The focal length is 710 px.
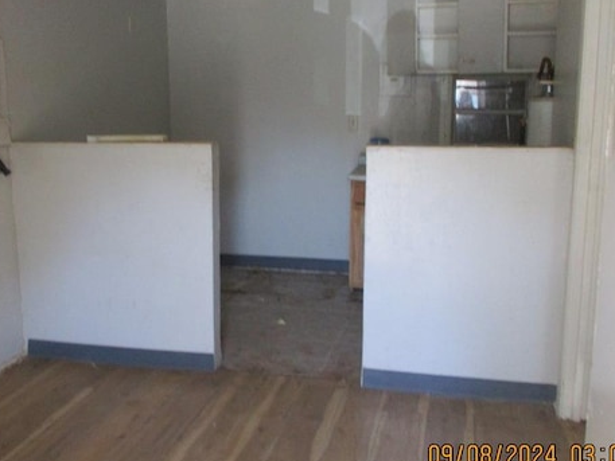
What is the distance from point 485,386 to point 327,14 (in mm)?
2965

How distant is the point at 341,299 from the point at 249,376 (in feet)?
4.62

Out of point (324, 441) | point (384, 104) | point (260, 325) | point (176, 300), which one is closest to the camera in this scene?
point (324, 441)

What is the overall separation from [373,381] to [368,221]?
0.76 m

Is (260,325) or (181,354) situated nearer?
(181,354)

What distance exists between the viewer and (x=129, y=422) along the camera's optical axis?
2.99 meters

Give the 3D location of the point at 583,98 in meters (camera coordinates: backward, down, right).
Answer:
(-2.82, -0.51, 1.07)

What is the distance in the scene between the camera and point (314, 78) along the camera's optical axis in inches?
204

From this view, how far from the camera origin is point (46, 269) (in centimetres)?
358

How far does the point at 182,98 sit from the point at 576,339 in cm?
354

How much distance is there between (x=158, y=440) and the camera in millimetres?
2838

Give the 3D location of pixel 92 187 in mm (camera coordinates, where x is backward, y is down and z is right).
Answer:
(-3466, -215, -1077)

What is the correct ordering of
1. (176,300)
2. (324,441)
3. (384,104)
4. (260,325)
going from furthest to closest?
(384,104) > (260,325) > (176,300) > (324,441)

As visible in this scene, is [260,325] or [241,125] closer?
[260,325]

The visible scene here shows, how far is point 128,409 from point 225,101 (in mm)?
2905

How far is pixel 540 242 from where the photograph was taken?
306 cm

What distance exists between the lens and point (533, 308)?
3.13 m

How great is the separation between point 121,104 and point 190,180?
154cm

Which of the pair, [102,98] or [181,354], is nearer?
[181,354]

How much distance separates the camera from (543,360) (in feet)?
10.4

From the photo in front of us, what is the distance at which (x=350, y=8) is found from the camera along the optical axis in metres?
4.98

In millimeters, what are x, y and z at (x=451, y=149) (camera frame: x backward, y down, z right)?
(-3049, -344, 610)

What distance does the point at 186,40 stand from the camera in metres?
5.36
